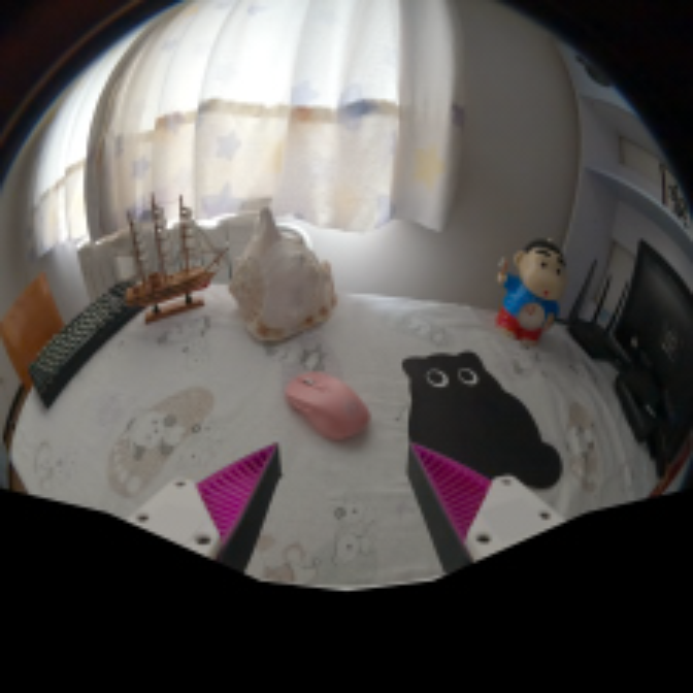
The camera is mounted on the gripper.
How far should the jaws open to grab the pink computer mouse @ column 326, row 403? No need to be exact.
It measures about 2 in.

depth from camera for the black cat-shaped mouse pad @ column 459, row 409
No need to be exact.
Around 14 in.

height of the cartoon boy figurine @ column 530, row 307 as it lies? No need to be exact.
Its top is 8 in up.

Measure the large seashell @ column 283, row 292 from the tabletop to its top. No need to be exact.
It's 6 in tall.

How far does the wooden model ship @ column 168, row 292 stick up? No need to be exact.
It's 7 in tall.

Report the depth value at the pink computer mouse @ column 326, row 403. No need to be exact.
Estimated at 12 in.

